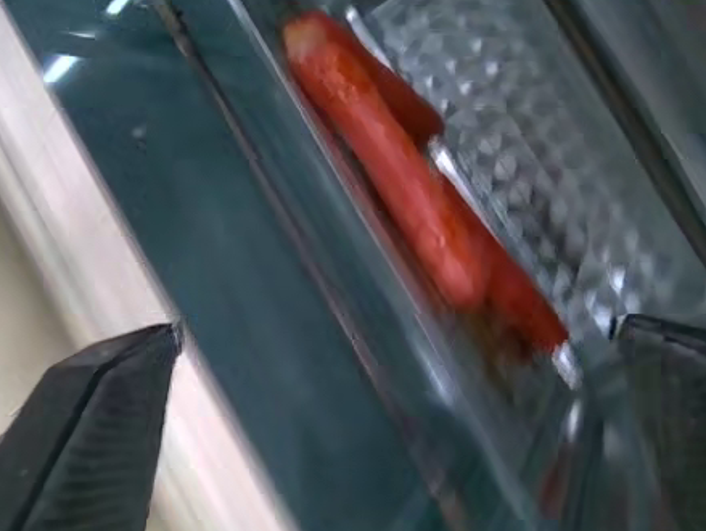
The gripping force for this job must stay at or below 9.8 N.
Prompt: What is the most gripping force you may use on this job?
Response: 9.8 N

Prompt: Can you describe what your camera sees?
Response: Reddish, sausage-like pieces lie together on a shiny, textured metal surface behind a clear pane. A dark greenish area and a pale edge run diagonally across the left side. My black gripper fingers show at the lower left and right, and the picture is a bit blurry.

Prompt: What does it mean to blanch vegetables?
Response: Boil them briefly, then cool them in ice water.

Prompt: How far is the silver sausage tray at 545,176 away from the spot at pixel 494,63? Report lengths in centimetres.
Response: 7.0 cm

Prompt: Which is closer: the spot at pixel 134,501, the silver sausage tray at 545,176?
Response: the spot at pixel 134,501

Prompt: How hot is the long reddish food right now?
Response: I can't tell its temperature from a photo.

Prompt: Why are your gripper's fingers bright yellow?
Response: They aren't yellow; they're black.

